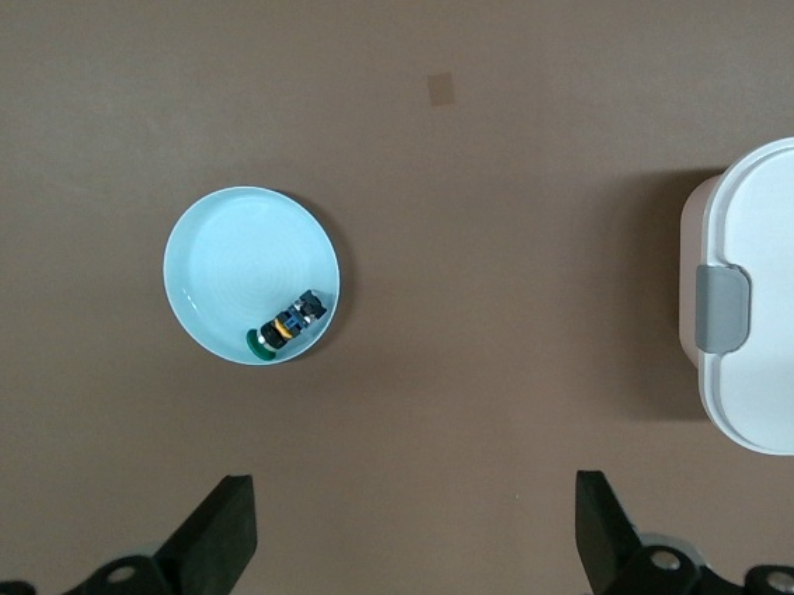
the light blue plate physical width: 0.184 m
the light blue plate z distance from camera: 0.559 m
